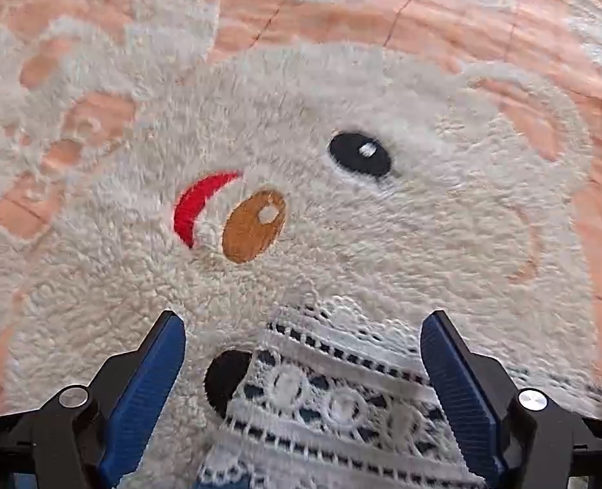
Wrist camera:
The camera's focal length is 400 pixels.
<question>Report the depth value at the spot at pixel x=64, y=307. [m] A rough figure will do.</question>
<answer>It's about 0.15 m away.</answer>
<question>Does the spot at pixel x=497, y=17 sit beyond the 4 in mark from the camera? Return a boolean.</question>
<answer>True</answer>
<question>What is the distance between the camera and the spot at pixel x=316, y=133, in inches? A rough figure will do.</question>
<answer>7 in from the camera.</answer>
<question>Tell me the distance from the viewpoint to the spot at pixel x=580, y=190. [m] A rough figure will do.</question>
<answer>It's roughly 0.18 m from the lens.</answer>
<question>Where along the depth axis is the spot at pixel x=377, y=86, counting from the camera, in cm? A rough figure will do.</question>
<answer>Estimated at 21 cm.</answer>
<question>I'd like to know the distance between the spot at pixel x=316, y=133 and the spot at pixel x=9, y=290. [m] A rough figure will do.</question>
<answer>Looks like 0.17 m.</answer>
